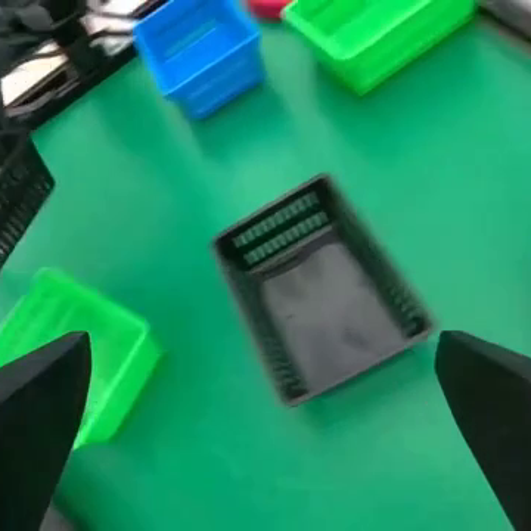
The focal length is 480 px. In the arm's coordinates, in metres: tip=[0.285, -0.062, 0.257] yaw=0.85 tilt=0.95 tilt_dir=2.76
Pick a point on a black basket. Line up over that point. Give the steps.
Black basket: pixel (335, 311)
Going straight down, the gripper lands at: (401, 474)
Offset right in the picture: about -0.028 m
Offset up in the picture: about 0.119 m
Picture right, in the arm's axes = (cos(yaw), sin(yaw)) = (cos(0.85), sin(0.85)) = (0.660, 0.751)
Picture up, in the arm's axes = (-sin(yaw), cos(yaw)) = (-0.751, 0.660)
Move = offset right * picture right + offset up * picture up = -0.028 * (0.660, 0.751) + 0.119 * (-0.751, 0.660) = (-0.108, 0.058) m
Target = tip + move = (0.285, -0.062) + (-0.108, 0.058) = (0.177, -0.004) m
Length of the move = sqrt((-0.108)^2 + 0.058^2) = 0.123 m
Lined up already (within 0.02 m)? 0.123 >= 0.02, so no
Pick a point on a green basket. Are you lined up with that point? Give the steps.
Green basket: pixel (62, 309)
Going straight down, the gripper lands at: (401, 474)
Offset right in the picture: about -0.295 m
Offset up in the picture: about 0.164 m
Picture right, in the arm's axes = (cos(yaw), sin(yaw)) = (cos(0.85), sin(0.85)) = (0.660, 0.751)
Picture up, in the arm's axes = (-sin(yaw), cos(yaw)) = (-0.751, 0.660)
Move = offset right * picture right + offset up * picture up = -0.295 * (0.660, 0.751) + 0.164 * (-0.751, 0.660) = (-0.318, -0.113) m
Target = tip + move = (0.285, -0.062) + (-0.318, -0.113) = (-0.033, -0.175) m
Length of the move = sqrt((-0.318)^2 + (-0.113)^2) = 0.337 m
Lined up (within 0.02 m)? 0.337 >= 0.02, so no
